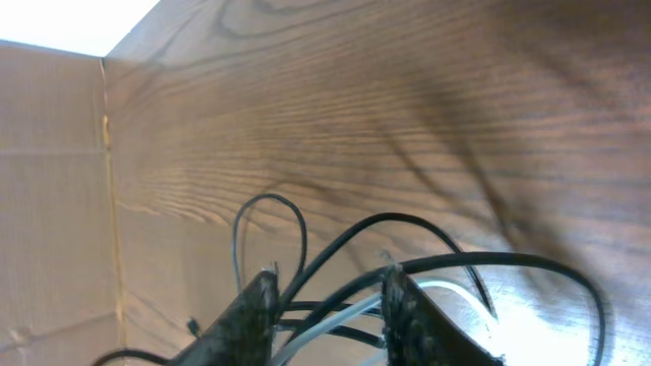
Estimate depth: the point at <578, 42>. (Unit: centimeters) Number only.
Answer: 17.1
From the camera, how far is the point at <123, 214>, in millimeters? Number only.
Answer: 729
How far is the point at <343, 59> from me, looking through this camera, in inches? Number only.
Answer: 11.0
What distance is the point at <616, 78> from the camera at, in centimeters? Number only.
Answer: 16.2
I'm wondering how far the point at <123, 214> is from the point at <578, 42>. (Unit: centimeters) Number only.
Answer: 81.4
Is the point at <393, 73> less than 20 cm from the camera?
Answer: no
